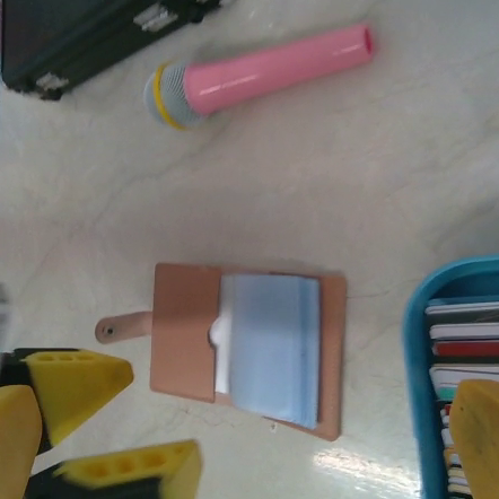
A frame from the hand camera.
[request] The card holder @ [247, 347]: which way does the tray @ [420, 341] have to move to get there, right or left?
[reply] Left.
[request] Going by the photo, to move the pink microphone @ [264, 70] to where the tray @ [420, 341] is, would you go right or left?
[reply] Right.
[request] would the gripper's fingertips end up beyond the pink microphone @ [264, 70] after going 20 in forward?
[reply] Yes.
